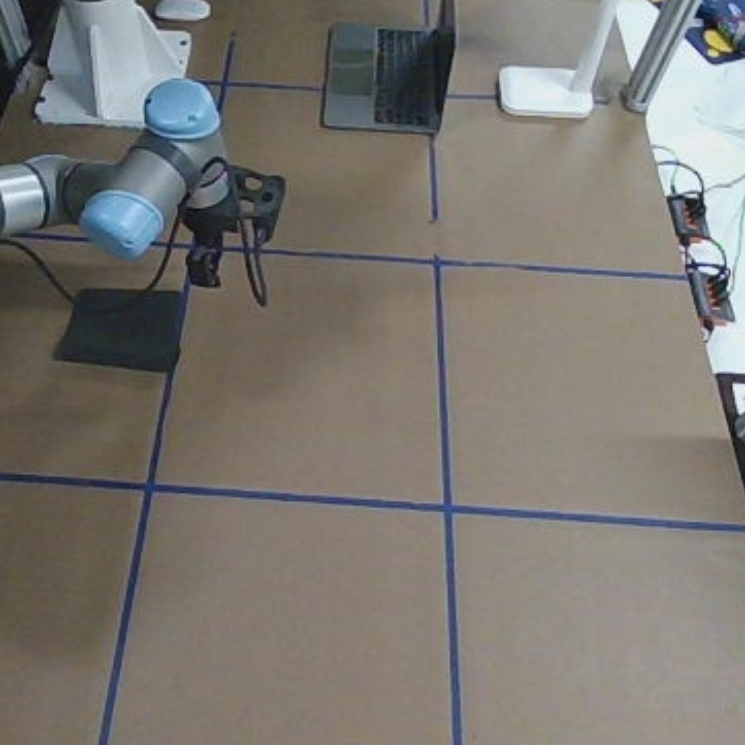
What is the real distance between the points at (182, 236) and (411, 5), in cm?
76.0
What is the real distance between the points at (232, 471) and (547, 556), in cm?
42.3
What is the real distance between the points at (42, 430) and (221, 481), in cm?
26.7
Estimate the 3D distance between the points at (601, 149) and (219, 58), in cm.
74.8
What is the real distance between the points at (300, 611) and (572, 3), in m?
1.350
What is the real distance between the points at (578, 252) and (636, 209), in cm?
15.0
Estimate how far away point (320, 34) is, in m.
1.564
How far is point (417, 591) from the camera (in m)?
0.949
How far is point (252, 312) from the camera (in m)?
1.186
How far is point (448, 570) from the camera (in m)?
0.960
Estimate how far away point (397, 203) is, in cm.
131.0
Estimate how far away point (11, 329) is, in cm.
116.4
